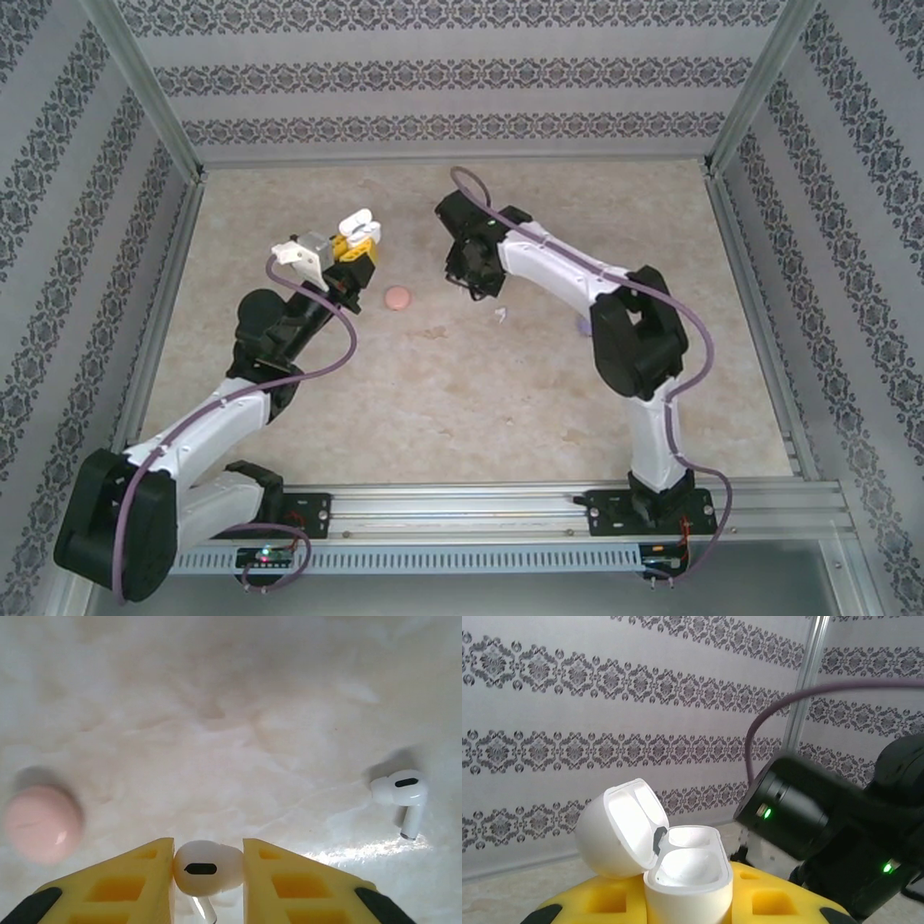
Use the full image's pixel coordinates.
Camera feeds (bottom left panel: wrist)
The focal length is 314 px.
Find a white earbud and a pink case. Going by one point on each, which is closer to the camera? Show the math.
White earbud: at (220, 873), depth ≈ 8.5 cm
Pink case: at (43, 822), depth ≈ 18.2 cm
Depths: 8.5 < 18.2
Closer to the camera: white earbud
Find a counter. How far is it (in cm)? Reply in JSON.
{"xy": [192, 661], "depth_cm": 15.6}
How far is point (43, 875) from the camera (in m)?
0.217
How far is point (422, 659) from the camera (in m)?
0.130
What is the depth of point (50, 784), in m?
0.197
